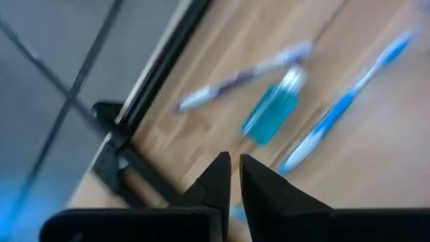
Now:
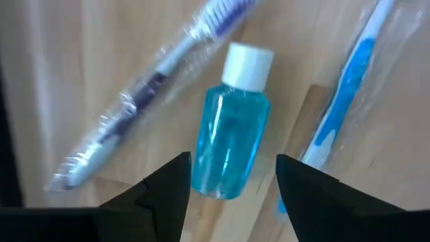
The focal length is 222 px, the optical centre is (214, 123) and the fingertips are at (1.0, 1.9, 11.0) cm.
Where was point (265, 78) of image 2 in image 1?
[299, 89]
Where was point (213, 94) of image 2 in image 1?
[273, 88]
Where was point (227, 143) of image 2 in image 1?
[269, 113]
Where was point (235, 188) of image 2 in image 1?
[262, 141]
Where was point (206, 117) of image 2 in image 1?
[265, 98]
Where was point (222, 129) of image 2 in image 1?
[270, 105]
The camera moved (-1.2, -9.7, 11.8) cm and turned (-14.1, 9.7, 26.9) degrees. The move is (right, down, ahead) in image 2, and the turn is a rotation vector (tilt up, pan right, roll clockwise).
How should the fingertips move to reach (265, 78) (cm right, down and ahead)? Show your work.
Same point in image 1: (299, 89)
Lens distortion: small
Corrected for the turn = (299, 89) rotated by (14.1, -9.7, -26.9) degrees = (227, 5)
Shift in y = 5 - 78 = -73 px
Pixels from centre = 5 - 123 = -118 px
Depth = (focal length · move down - pixels from centre · move ahead) / shift = (222 · (-9.7) - (-118) · 11.8) / (-73) = (-2153.4 - (-1392.4)) / (-73) = -761 / (-73) = 10.4 cm
Right of the camera = (x - centre x) · depth / focal length = (265 - 214) · 10.4 / 222 = 2.4 cm
Down from the camera = (y - centre y) · depth / focal length = (78 - 123) · 10.4 / 222 = -2.1 cm
From the fingertips = (right, down, depth) - fingertips = (2.4, -2.1, 10.4) - (1.0, 1.9, 11.0) = (1.4, -4.0, -0.6) cm
Would the fingertips close on that exact spot? no
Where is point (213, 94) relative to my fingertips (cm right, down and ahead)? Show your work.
Same point in image 1: (273, 88)
Lens distortion: small
Corrected for the turn = (273, 88) rotated by (14.1, -9.7, -26.9) degrees = (202, 16)
Shift in y = 16 - 94 = -78 px
Pixels from centre = 16 - 123 = -107 px
Depth = (focal length · move down - pixels from centre · move ahead) / shift = (222 · (-9.7) - (-107) · 11.8) / (-78) = (-2153.4 - (-1262.6)) / (-78) = -890.8 / (-78) = 11.4 cm
Right of the camera = (x - centre x) · depth / focal length = (213 - 214) · 11.4 / 222 = -0.1 cm
Down from the camera = (y - centre y) · depth / focal length = (94 - 123) · 11.4 / 222 = -1.5 cm
From the fingertips = (right, down, depth) - fingertips = (-0.1, -1.5, 11.4) - (1.0, 1.9, 11.0) = (-1.1, -3.4, 0.4) cm
Would the fingertips close on that exact spot? no
